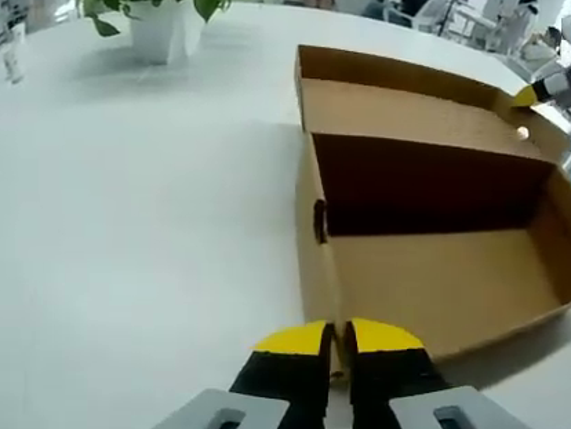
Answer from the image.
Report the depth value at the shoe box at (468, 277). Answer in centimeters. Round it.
Approx. 21 centimeters.

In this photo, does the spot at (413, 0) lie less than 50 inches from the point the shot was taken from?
Nope.

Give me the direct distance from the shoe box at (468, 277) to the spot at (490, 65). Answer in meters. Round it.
Approx. 0.99 meters.

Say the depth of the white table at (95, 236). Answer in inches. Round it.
Approx. 9 inches.

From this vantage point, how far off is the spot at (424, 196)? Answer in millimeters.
Approx. 235 millimeters.

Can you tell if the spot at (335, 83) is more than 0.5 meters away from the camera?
Nope.

